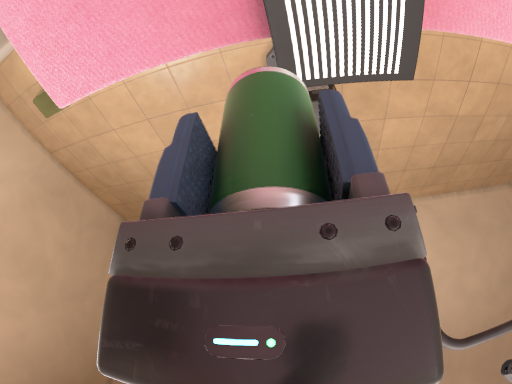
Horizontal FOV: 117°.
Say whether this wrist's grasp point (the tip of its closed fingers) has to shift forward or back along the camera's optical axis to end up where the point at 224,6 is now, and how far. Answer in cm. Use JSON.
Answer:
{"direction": "forward", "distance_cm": 21.6}

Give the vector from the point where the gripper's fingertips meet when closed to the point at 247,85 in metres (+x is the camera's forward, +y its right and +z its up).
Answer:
(0.008, -0.009, 0.028)

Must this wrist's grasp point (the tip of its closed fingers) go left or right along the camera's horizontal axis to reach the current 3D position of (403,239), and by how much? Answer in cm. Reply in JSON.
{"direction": "right", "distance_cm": 3.4}

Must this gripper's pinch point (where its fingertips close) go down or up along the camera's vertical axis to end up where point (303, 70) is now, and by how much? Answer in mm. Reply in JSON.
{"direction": "up", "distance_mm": 143}

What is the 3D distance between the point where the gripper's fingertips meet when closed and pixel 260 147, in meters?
0.027

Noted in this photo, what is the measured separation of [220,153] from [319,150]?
48 mm

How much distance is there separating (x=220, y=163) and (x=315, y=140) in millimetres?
47

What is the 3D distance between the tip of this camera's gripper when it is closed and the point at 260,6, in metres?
0.353

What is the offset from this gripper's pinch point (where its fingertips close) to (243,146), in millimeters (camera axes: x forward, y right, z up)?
(-20, -9, -13)

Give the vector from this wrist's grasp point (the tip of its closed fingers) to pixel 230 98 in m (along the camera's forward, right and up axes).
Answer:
(0.014, -0.019, 0.022)

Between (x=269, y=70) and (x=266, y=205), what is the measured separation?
0.302 feet

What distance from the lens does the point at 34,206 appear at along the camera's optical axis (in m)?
1.489

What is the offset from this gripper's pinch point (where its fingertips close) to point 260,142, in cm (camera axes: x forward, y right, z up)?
(-2.2, -0.2, -1.2)

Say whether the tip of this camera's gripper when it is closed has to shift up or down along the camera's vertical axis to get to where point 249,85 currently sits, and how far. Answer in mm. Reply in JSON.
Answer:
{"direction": "up", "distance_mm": 27}

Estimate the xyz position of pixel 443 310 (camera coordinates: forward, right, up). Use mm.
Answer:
(1582, 1622, -1025)

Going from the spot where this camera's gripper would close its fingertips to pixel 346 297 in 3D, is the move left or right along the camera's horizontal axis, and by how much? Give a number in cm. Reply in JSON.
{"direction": "right", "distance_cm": 1.7}

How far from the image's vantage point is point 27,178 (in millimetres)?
1435

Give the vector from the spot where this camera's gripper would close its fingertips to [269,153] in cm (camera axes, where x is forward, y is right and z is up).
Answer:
(-2.6, 0.2, -1.7)

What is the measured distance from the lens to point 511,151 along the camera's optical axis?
1.520 metres

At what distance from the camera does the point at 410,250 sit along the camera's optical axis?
0.177 ft
